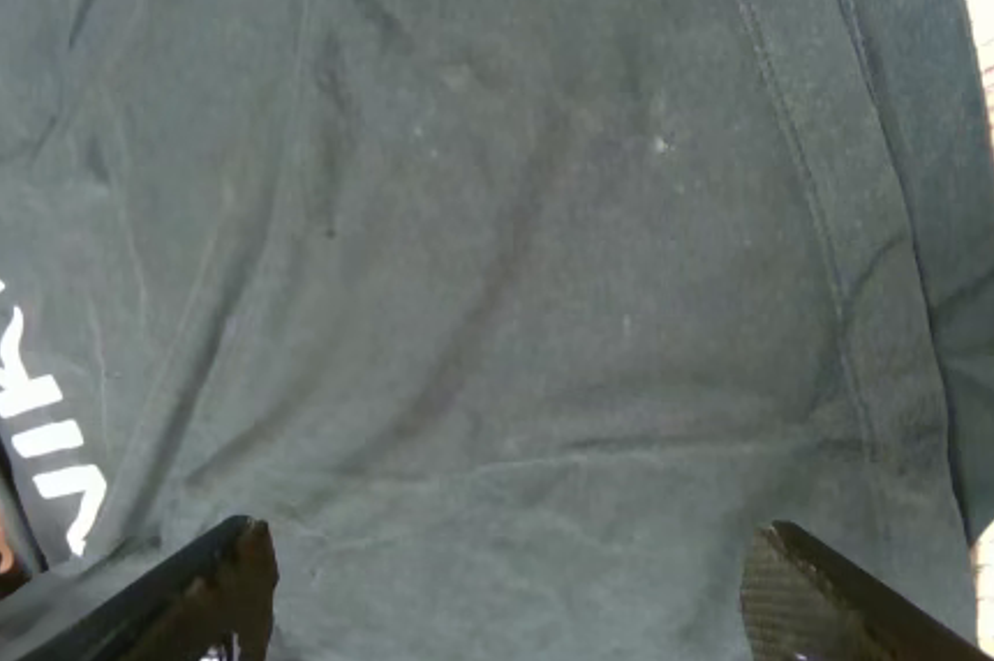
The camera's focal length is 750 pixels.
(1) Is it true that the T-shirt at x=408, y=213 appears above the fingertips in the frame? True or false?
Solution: True.
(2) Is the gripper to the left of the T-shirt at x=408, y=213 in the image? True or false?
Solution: False.
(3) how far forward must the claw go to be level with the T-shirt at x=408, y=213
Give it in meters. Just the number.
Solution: 0.192
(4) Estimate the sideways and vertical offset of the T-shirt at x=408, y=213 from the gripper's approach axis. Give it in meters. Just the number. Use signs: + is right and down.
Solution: -0.038, 0.021
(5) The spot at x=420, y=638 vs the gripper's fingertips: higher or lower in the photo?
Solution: Lower.
